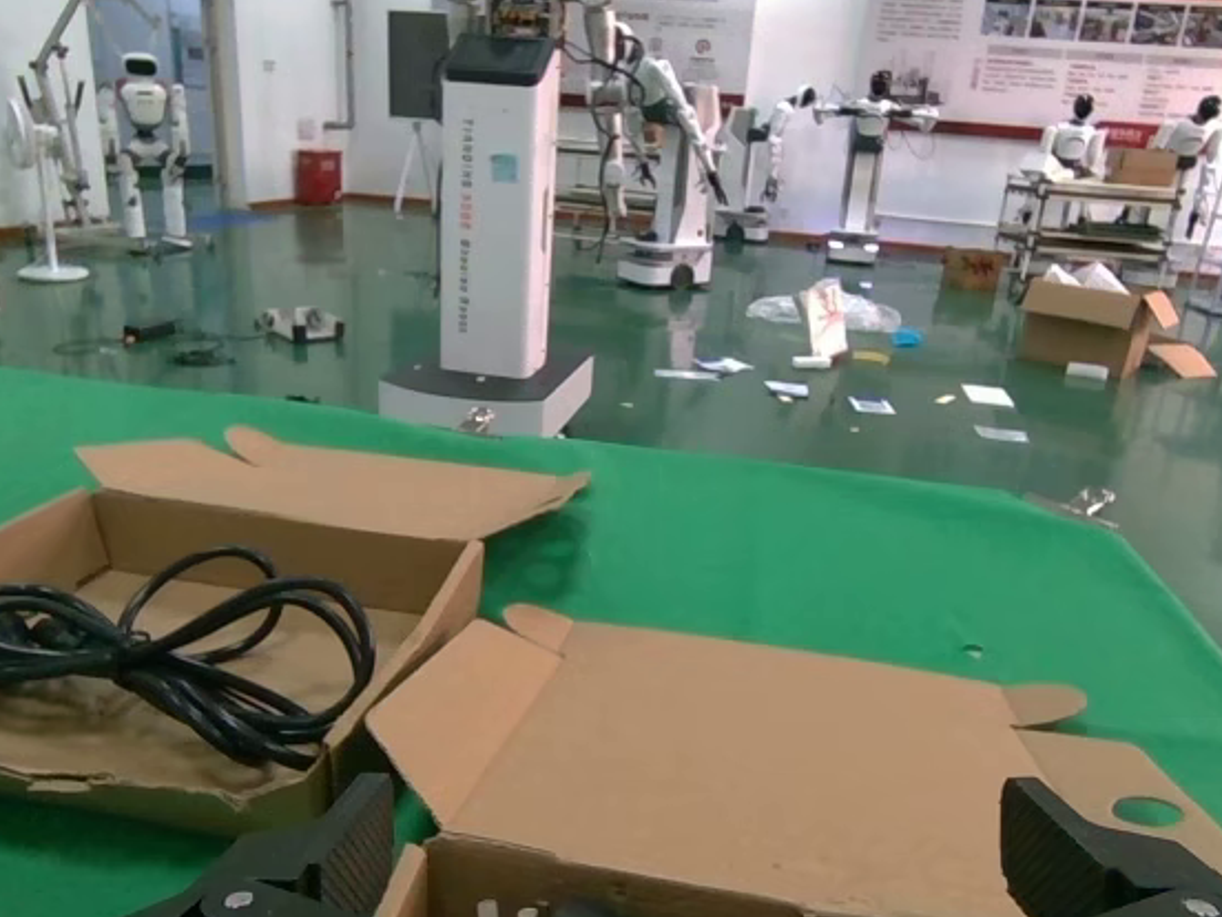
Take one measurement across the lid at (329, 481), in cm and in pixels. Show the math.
Actual size ≈ 30.6 cm
Endpoints: (81, 448), (543, 511)
Apparent size = √((543 − 81)² + (511 − 448)²) = 466 px
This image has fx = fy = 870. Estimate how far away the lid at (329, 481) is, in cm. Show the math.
Depth = focal length × actual size / apparent size = 870 × 30.6 / 466 = 57.1 cm
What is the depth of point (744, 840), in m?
0.31
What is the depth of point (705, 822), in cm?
31.8
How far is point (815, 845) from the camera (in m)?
0.31
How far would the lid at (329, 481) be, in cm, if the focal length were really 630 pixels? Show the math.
Depth = focal length × actual size / apparent size = 630 × 30.6 / 466 = 41.4 cm
